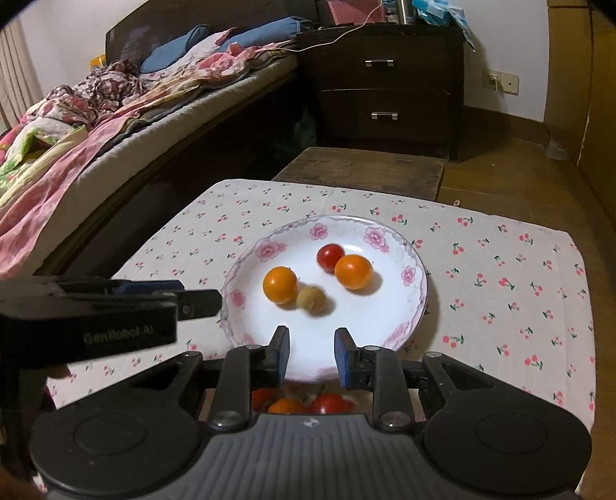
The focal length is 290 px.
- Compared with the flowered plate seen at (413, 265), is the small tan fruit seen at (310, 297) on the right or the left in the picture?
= left
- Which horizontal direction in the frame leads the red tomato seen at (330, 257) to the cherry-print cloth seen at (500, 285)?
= right
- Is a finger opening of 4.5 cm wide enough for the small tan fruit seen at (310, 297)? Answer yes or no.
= Yes.
